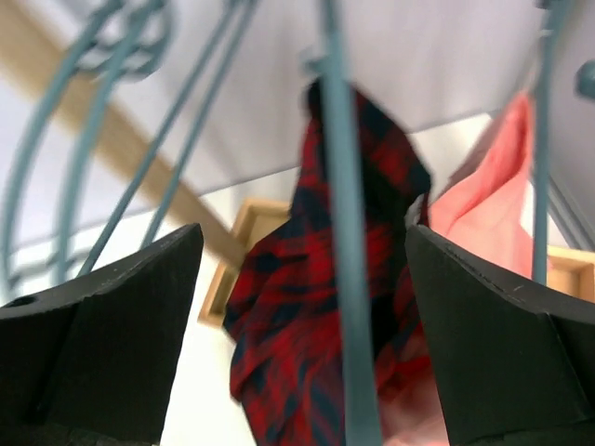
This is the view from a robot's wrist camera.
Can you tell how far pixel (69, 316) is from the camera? 70 mm.
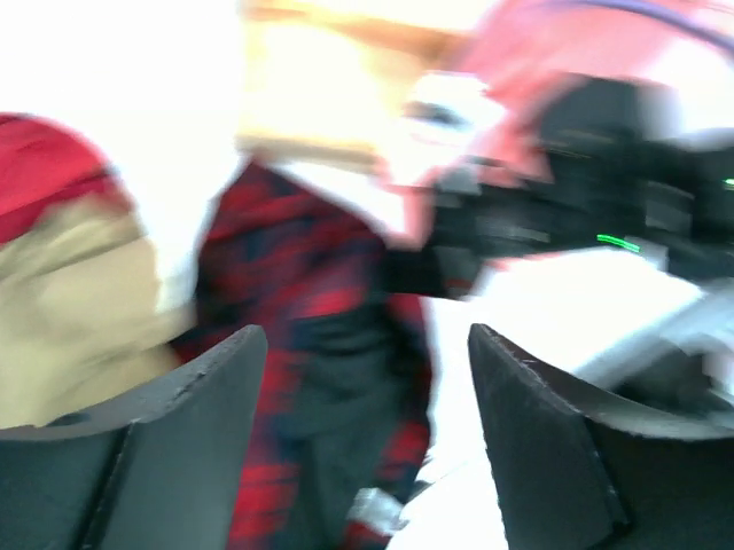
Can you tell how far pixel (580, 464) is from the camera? 69 mm.
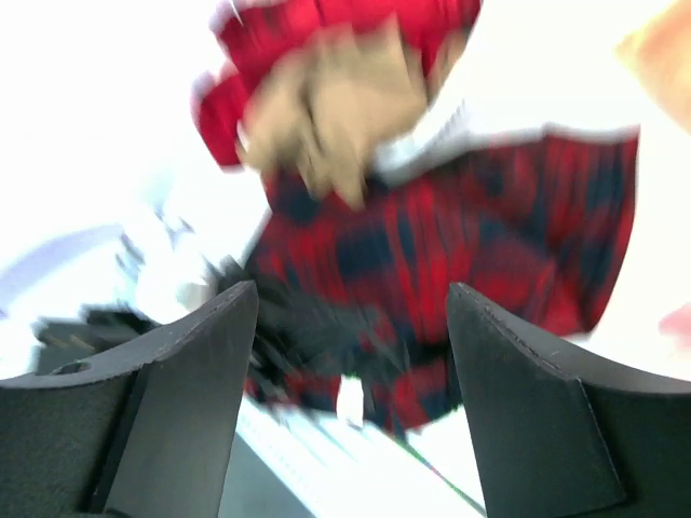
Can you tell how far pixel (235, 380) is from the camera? 121 mm.
